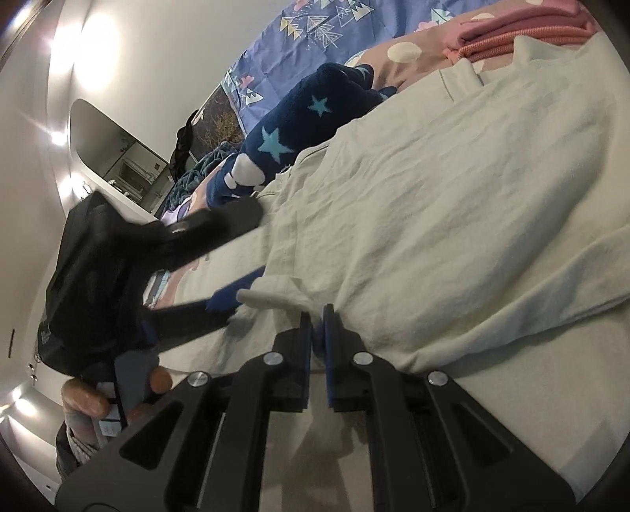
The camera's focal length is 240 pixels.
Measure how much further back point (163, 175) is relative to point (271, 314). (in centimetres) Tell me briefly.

The difference in camera distance, point (163, 175) minus point (271, 314), is 313.3 centimeters.

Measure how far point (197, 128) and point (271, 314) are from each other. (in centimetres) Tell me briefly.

The straight-line distance between point (197, 128) and point (271, 314) is 135.4 centimeters.

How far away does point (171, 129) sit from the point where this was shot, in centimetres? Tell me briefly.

The range from the camera to point (171, 129) is 134.2 centimeters.

